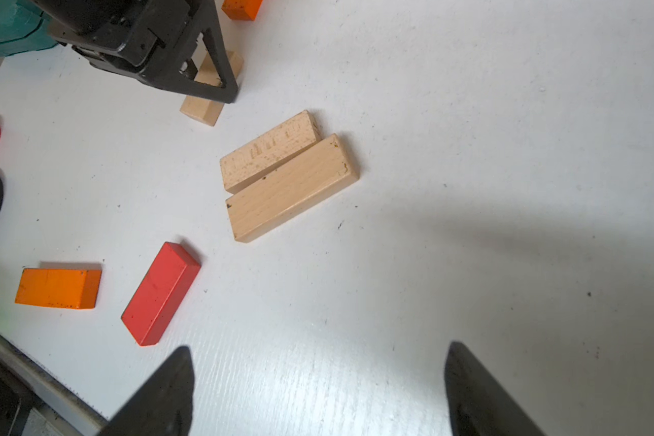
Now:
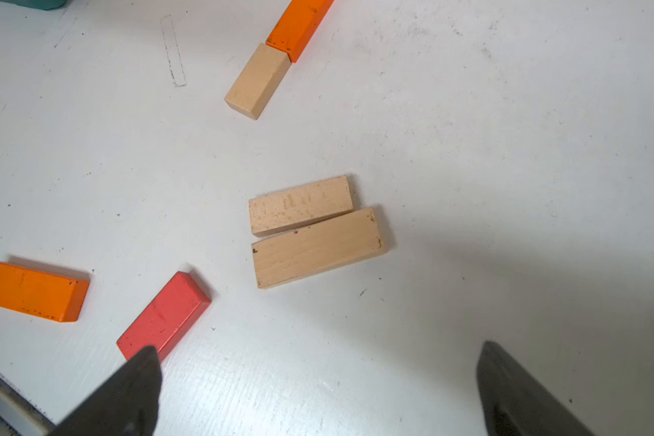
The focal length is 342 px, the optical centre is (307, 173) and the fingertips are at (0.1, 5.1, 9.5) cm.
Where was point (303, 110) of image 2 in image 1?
[265, 63]
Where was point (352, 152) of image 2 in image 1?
[316, 88]
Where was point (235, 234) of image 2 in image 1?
[214, 198]
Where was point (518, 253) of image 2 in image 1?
[504, 143]
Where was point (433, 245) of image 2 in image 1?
[407, 158]
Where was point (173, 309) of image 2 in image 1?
[164, 277]
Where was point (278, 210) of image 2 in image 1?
[246, 161]
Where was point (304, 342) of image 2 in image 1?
[288, 287]
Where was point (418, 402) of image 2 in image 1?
[410, 327]
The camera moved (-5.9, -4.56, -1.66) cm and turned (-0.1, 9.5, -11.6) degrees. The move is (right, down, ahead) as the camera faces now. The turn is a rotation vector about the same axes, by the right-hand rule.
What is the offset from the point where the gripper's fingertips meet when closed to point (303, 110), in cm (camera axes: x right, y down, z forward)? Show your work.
In image 1: (265, 63)
Lens distortion: small
With the camera's turn undone = (265, 63) rotated by (0.1, -9.5, 11.6) degrees = (230, 47)
Disparity in x = 230 - 303 = -73 px
Pixels from centre = 230 - 307 = -77 px
Depth = (focal length * move right - pixels from centre * move ahead) / disparity = (342 * (-5.9) - (-77) * (-1.66)) / (-73) = (-2017.8 - 127.82) / (-73) = -2145.62 / (-73) = 29.4 cm
Right of the camera: about -0.4 cm
Down from the camera: about -5.0 cm
Offset = (right, down, depth) - fingertips = (-0.4, -5.0, 29.4) - (0.1, 5.1, 9.5) = (-0.5, -10.1, 19.9) cm
Would the fingertips close on that exact spot? no
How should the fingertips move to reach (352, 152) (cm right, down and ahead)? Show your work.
In image 1: (316, 88)
Lens distortion: small
With the camera's turn undone = (316, 88) rotated by (0.1, -9.5, 11.6) degrees = (277, 85)
Disparity in x = 277 - 352 = -75 px
Pixels from centre = 277 - 307 = -30 px
Depth = (focal length * move right - pixels from centre * move ahead) / disparity = (342 * (-5.9) - (-30) * (-1.66)) / (-75) = (-2017.8 - 49.8) / (-75) = -2067.6 / (-75) = 27.6 cm
Right of the camera = (x - centre x) * depth / focal length = (352 - 307) * 27.6 / 342 = 3.6 cm
Down from the camera = (y - centre y) * depth / focal length = (152 - 173) * 27.6 / 342 = -1.7 cm
Offset = (right, down, depth) - fingertips = (3.6, -1.7, 27.6) - (0.1, 5.1, 9.5) = (3.5, -6.8, 18.1) cm
Would the fingertips close on that exact spot? no
